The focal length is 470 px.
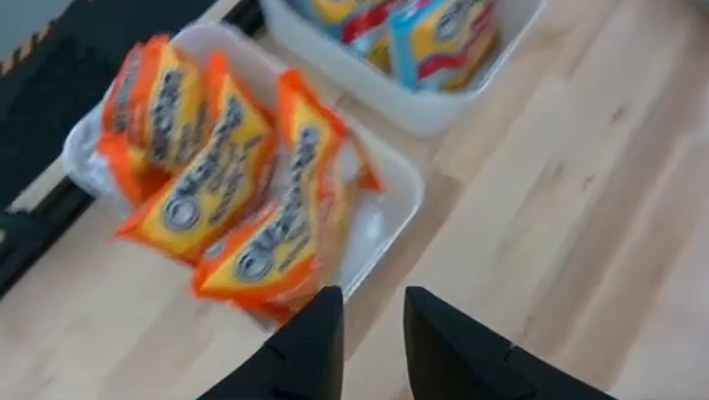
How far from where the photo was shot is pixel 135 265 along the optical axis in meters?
0.339

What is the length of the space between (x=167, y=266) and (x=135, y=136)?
0.105m

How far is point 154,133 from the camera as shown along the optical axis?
29.1 centimetres

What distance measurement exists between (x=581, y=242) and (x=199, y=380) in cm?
31.9

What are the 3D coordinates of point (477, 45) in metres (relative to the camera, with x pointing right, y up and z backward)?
(0.095, 0.120, -0.380)

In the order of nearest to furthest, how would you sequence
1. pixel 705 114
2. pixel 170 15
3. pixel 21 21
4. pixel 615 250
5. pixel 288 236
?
pixel 288 236, pixel 615 250, pixel 705 114, pixel 170 15, pixel 21 21

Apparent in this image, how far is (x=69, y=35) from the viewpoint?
0.698 m

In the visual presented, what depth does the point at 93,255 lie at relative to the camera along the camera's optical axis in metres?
0.337

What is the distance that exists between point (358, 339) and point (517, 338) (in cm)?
12.4

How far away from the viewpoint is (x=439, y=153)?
40.5 centimetres

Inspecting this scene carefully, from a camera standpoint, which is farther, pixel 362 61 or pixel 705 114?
pixel 705 114

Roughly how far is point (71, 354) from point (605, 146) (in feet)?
1.516

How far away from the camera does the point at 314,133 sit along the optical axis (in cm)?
27.1

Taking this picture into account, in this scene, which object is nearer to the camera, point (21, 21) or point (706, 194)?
point (706, 194)

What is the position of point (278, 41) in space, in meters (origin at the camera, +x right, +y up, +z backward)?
(-0.066, 0.136, -0.410)

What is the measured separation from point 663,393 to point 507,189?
19.4 centimetres

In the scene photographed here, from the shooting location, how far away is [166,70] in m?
0.284

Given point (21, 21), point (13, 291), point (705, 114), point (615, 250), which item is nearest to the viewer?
point (13, 291)

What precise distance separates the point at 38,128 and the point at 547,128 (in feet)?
2.155

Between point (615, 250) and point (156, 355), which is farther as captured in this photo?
point (615, 250)

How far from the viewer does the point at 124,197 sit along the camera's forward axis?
279 mm

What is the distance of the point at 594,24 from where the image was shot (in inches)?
18.60

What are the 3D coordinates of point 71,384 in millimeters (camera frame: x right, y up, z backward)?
(-196, -128, -308)
